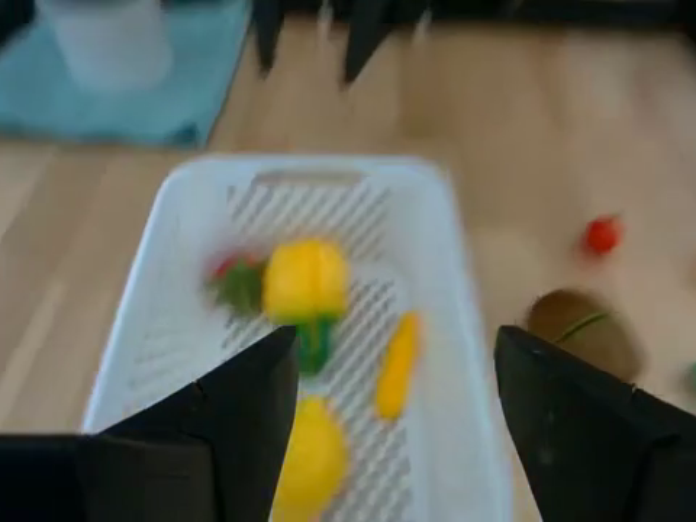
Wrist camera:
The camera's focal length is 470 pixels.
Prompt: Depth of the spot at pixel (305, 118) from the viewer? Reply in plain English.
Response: In camera coordinates, the spot at pixel (305, 118) has a depth of 16.1 inches.

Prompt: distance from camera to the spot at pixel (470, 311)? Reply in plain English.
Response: The estimated depth of the spot at pixel (470, 311) from the camera is 7.8 inches.

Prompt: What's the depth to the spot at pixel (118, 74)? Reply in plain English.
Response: Measured from the camera, the spot at pixel (118, 74) is 15.9 inches away.

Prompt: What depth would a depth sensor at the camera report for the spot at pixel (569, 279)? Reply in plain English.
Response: The camera is separated from the spot at pixel (569, 279) by 12.2 inches.

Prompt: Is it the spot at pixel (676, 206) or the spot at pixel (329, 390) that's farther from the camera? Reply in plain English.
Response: Measured from the camera, the farther of the spot at pixel (676, 206) and the spot at pixel (329, 390) is the spot at pixel (676, 206).

